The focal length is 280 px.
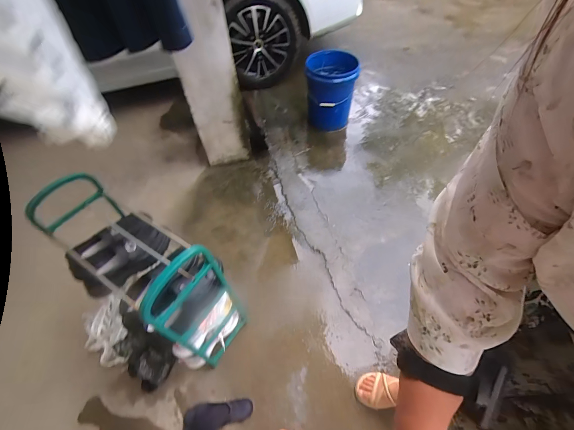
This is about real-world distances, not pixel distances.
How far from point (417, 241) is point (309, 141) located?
946mm

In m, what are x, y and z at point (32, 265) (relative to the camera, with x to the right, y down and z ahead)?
(-0.927, 0.183, 1.024)

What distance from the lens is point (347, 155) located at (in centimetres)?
173.3

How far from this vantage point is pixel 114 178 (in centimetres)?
142.7

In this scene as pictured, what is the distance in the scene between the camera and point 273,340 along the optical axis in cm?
108.3

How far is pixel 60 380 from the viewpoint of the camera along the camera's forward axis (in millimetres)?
1016

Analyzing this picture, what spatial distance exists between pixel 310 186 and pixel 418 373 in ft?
4.19

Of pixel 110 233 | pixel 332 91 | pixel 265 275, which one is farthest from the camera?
pixel 332 91

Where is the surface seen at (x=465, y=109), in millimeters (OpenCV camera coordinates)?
(1244, -734, 1956)

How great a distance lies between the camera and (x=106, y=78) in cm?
159.2

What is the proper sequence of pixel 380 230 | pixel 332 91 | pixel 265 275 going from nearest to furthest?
pixel 265 275 → pixel 380 230 → pixel 332 91

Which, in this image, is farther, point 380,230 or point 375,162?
point 375,162

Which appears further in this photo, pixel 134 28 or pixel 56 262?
pixel 56 262

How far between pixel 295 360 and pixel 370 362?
27.1 centimetres

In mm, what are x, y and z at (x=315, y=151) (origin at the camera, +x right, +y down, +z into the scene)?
(176, -387, 1727)

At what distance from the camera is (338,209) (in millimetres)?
1448

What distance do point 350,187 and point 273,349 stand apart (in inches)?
36.73

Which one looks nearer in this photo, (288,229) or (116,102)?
(288,229)

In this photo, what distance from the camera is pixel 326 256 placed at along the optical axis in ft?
4.18

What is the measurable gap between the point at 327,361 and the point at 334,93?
139.3 centimetres

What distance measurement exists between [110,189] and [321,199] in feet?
3.49

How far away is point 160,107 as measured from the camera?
182.6 cm

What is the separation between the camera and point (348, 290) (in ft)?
3.83
